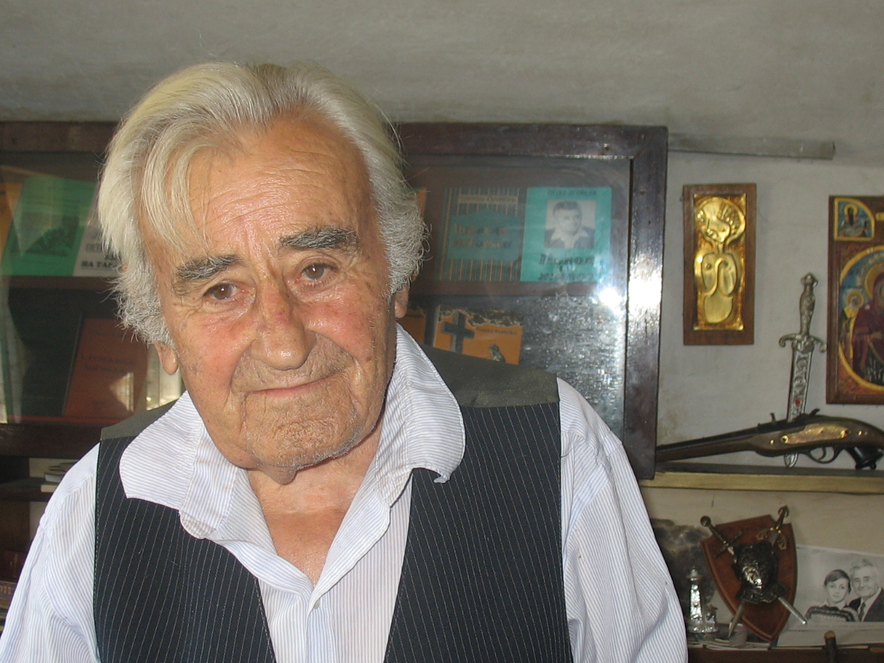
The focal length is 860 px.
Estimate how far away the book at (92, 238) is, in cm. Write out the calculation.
Edge pixels: (96, 199), (76, 276)
Physical size ≈ 17.7 cm
Size in pixels = √((96 - 76)² + (276 - 199)²) = 80 px
Distance from the camera = focal length × physical size / size in pixels = 860 × 17.7 / 80 = 190.3 cm
